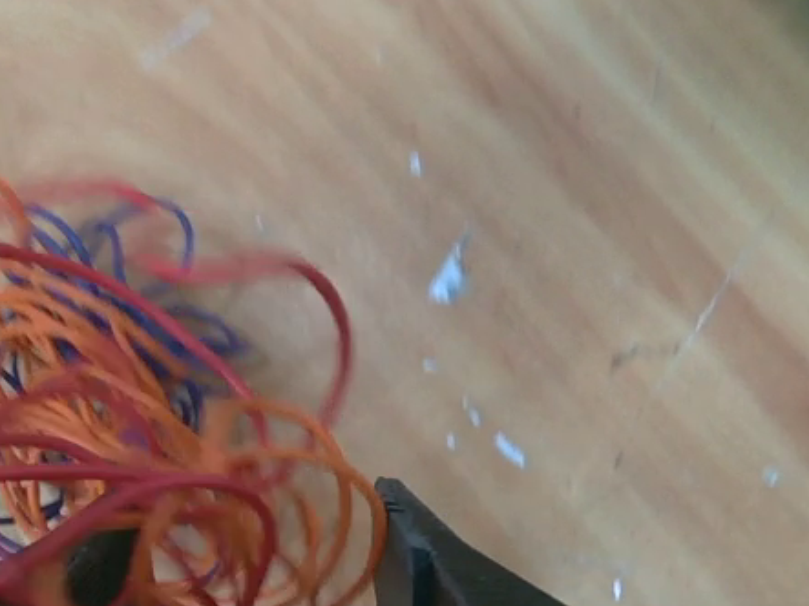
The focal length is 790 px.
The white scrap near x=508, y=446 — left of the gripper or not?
No.
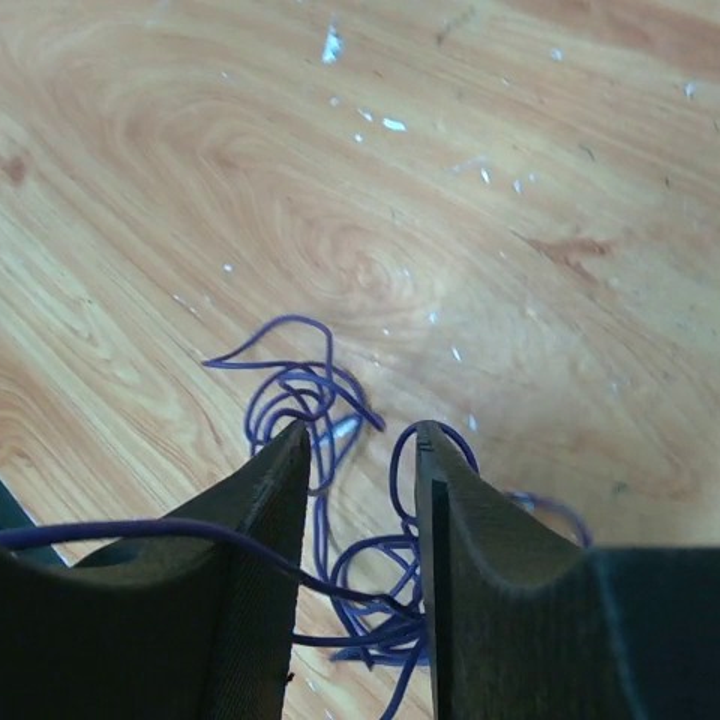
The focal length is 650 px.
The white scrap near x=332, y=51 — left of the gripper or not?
Yes.
